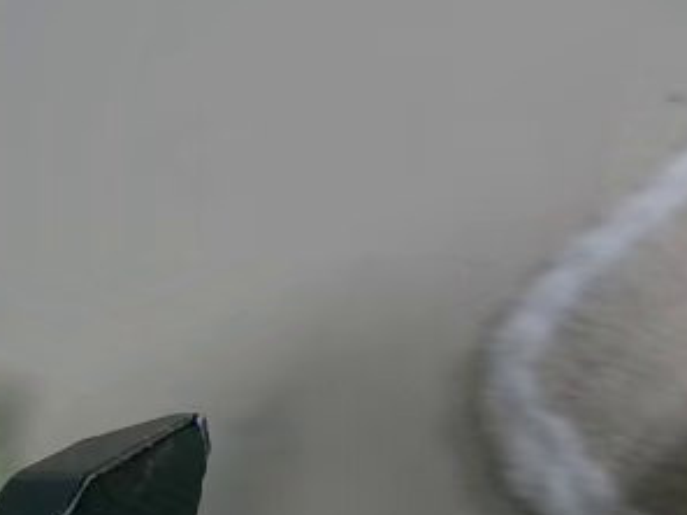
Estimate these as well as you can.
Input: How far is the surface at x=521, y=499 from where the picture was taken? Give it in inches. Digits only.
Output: 4.7
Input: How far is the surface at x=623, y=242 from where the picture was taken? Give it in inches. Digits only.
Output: 5.4
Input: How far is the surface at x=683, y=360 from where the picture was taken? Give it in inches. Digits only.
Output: 4.8
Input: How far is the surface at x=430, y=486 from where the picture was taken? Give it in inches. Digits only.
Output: 4.9
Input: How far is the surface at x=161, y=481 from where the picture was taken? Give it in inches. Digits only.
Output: 3.6
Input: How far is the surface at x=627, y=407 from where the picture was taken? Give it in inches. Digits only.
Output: 4.7
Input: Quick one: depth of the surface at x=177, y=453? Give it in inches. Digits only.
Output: 3.8
